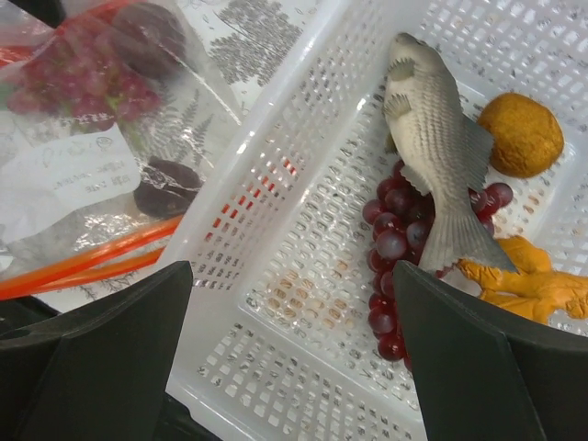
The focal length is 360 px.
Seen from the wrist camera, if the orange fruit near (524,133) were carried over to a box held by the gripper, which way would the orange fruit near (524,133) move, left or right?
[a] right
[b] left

b

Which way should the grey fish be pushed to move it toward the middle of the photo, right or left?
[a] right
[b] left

b

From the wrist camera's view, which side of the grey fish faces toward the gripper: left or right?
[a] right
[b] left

b

